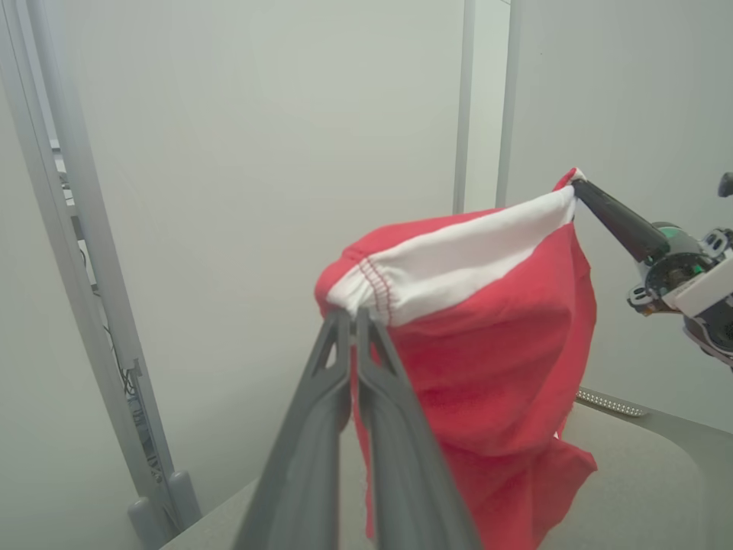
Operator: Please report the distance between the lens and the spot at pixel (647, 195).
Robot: Looks like 0.702 metres.
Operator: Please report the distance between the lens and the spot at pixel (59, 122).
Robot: Looks like 0.368 metres.
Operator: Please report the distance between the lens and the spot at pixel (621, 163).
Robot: Looks like 0.722 metres.
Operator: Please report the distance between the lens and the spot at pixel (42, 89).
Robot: Looks like 0.355 metres.
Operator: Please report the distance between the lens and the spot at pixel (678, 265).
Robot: Looks like 0.257 metres.
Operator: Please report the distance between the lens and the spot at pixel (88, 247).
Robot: Looks like 0.404 metres.
